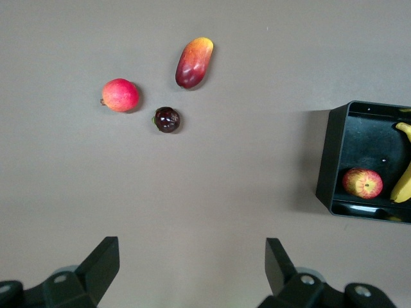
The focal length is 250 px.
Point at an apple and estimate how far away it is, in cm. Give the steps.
Pixel: (362, 182)
Opposite edges: (358, 196), (367, 169)
Span in pixels = √((367 - 358)² + (196 - 169)²) = 28 px
Actual span ≈ 6.3 cm
Depth = focal length · actual span / span in pixels = 250 · 6.3 / 28 = 56.2 cm
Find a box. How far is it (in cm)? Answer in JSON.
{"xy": [333, 160], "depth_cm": 53.8}
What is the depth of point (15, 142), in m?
0.632
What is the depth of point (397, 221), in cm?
52.5
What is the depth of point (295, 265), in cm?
64.4
